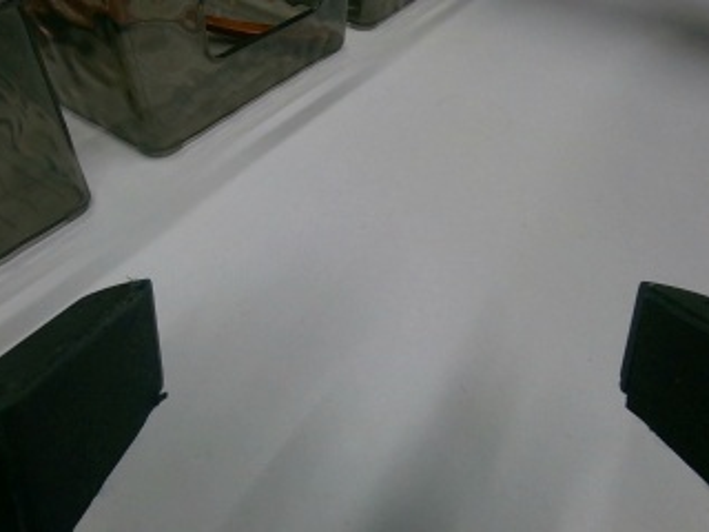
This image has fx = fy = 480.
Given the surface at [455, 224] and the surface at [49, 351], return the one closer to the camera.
The surface at [49, 351].
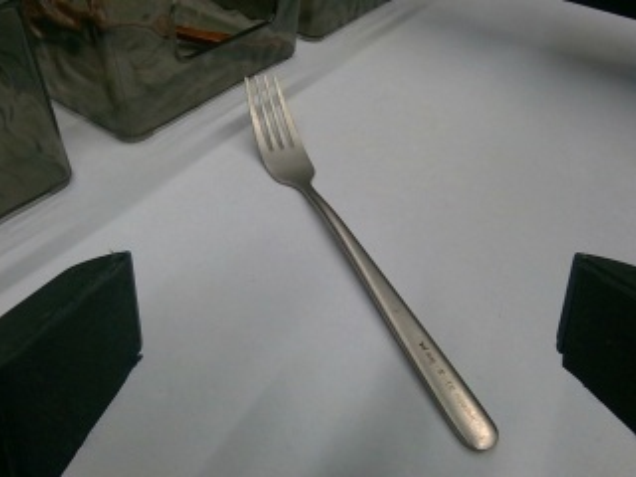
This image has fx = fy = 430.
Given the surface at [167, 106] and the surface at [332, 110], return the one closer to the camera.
The surface at [167, 106].
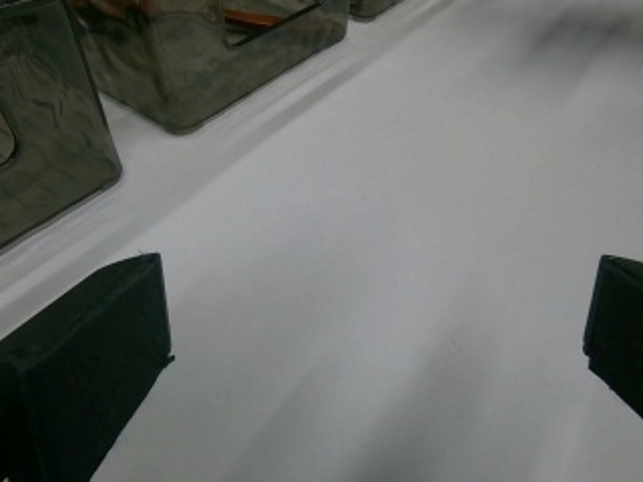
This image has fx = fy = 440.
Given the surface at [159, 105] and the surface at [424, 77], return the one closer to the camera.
The surface at [159, 105].
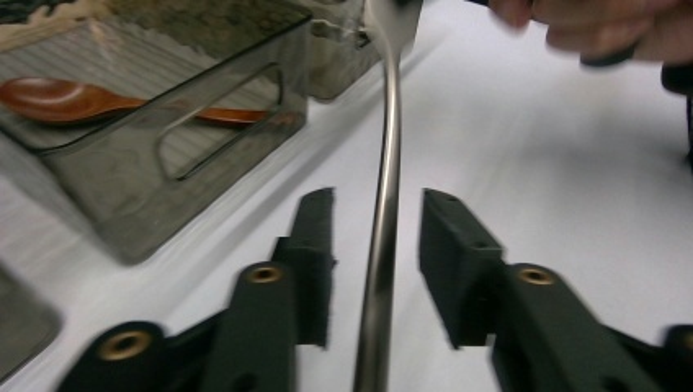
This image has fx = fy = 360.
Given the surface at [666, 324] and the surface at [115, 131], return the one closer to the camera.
The surface at [115, 131].
